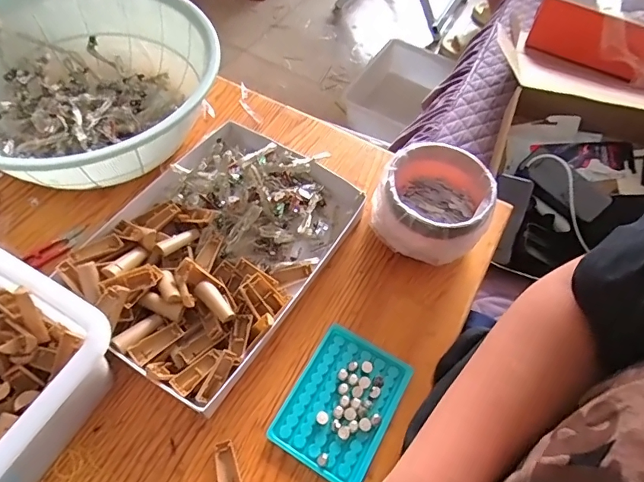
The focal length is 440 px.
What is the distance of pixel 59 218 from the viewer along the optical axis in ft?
1.725

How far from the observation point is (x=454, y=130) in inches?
30.82

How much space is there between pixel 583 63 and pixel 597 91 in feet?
0.553

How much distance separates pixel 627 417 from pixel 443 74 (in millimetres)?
1420

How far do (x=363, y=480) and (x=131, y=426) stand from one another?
220 millimetres

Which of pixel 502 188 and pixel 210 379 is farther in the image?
pixel 502 188

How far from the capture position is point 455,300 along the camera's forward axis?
0.500m

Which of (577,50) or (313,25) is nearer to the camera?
(577,50)

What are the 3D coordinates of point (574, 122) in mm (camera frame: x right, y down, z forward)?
(402, -190, 707)

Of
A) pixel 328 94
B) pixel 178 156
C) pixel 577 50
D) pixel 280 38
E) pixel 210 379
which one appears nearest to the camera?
pixel 210 379

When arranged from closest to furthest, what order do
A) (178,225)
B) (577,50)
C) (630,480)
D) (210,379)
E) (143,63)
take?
(630,480) → (210,379) → (178,225) → (143,63) → (577,50)

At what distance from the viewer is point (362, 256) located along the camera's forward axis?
0.524 metres

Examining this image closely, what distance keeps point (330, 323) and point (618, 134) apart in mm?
578

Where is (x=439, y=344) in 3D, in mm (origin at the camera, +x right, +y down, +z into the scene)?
(125, 110, 472)

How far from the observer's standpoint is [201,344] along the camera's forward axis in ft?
1.439

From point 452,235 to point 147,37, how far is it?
51.1 centimetres

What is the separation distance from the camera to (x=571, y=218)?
64.1 centimetres

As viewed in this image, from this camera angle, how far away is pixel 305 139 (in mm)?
621

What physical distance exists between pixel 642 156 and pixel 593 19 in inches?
11.57

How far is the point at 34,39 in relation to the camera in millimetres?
605

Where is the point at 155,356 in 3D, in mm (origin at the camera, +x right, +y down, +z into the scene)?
(-159, 110, 424)

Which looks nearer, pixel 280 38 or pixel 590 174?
pixel 590 174

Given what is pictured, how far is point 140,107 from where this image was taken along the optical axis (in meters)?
0.604
